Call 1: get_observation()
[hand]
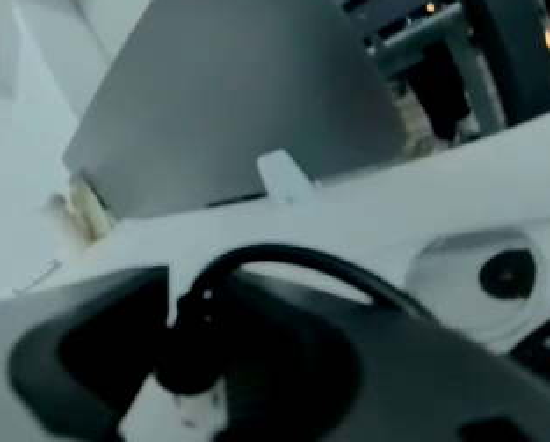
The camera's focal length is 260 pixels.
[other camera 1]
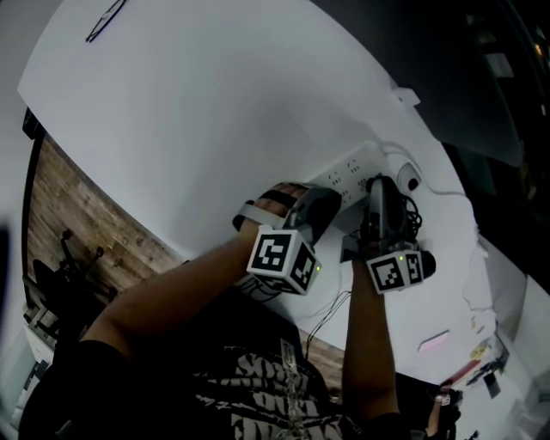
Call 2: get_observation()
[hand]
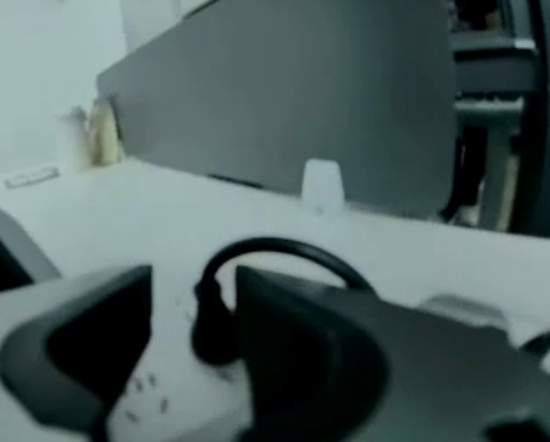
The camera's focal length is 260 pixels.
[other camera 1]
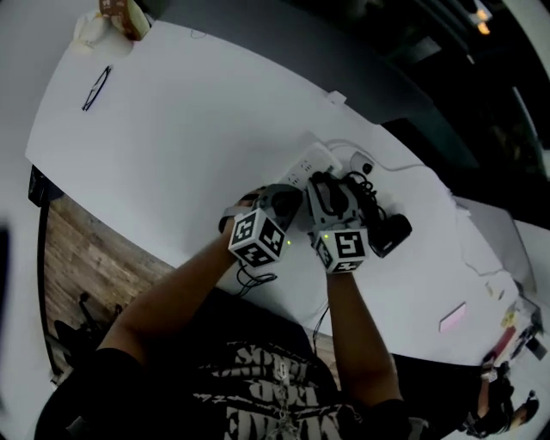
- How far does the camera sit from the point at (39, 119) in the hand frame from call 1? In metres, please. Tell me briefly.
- Estimated at 0.791 metres.
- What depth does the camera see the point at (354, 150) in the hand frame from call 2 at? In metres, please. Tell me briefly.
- Somewhere near 0.250 metres.
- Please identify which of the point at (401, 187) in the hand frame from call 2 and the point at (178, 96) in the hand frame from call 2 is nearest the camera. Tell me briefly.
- It looks like the point at (401, 187) in the hand frame from call 2 is nearer.
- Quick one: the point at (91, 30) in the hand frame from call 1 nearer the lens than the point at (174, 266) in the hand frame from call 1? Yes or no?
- no
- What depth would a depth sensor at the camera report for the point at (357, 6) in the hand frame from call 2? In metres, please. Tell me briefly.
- Around 0.178 metres.
